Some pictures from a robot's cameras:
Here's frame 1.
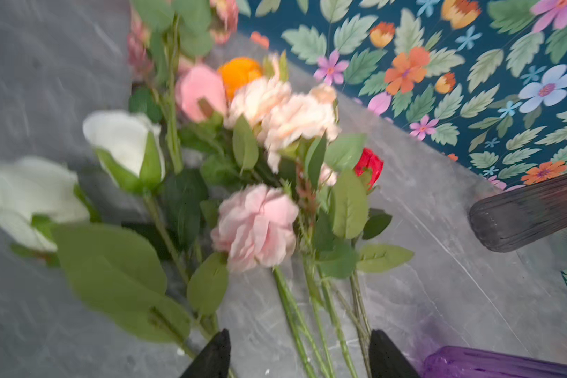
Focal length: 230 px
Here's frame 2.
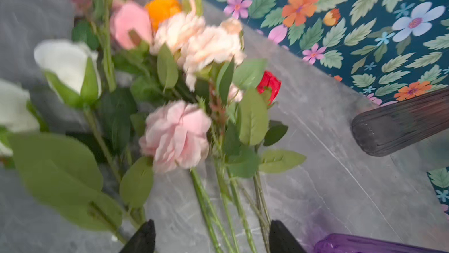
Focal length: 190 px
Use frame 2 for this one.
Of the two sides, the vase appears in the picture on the right.
